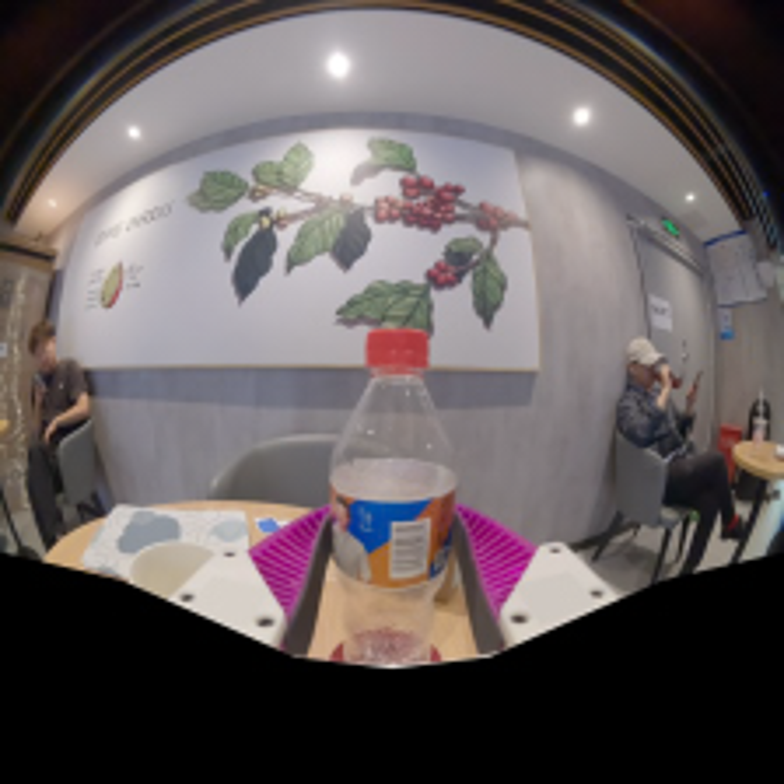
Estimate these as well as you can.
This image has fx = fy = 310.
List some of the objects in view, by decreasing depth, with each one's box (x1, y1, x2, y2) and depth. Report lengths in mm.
- white cap: [626, 336, 665, 368]; 1198 mm
- coffee plant wall picture: [60, 130, 539, 371]; 1122 mm
- gray chair: [206, 434, 336, 508]; 1057 mm
- round wooden table: [46, 500, 476, 662]; 199 mm

